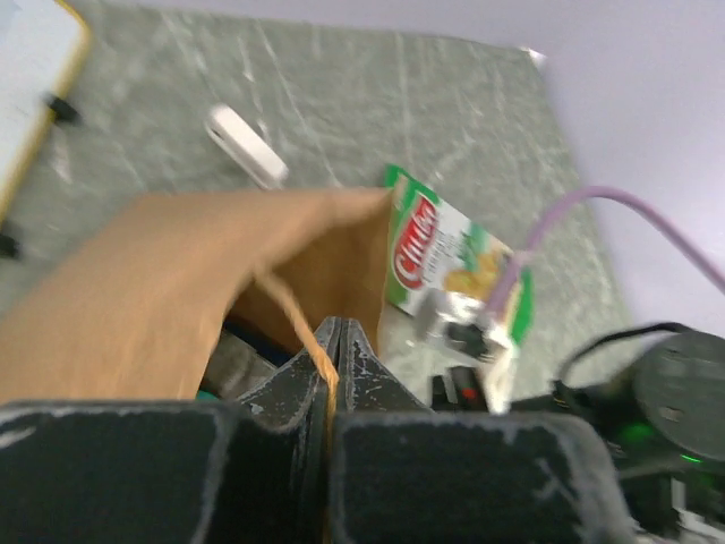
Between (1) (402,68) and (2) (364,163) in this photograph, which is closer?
(2) (364,163)

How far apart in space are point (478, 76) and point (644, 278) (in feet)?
1.58

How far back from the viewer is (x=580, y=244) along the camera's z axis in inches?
31.33

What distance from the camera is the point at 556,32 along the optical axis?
85.2 cm

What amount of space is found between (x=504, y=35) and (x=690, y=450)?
836 millimetres

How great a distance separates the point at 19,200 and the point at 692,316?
97.9cm

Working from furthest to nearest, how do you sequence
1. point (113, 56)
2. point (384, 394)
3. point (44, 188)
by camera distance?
point (113, 56)
point (44, 188)
point (384, 394)

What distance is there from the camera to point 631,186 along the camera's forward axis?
2.661 ft

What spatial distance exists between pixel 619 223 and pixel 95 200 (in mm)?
857

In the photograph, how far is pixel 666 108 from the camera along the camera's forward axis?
74.1 cm

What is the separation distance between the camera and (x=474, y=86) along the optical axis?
77.6cm

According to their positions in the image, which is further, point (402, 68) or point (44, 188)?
point (402, 68)

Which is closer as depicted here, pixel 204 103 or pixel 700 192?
pixel 204 103

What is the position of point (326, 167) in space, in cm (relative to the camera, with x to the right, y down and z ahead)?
(-4.6, -14.4, 59.1)

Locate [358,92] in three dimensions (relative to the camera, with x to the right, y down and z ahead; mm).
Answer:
(-4, -268, 650)

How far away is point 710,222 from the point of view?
2.346ft

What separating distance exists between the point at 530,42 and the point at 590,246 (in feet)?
1.37

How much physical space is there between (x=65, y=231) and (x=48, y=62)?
0.17 meters

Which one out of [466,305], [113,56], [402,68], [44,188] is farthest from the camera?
[402,68]

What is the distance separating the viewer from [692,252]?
744 mm

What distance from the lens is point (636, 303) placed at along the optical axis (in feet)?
2.73

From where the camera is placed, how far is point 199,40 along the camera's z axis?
0.55m

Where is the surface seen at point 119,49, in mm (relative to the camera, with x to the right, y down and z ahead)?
(-278, -259, 504)
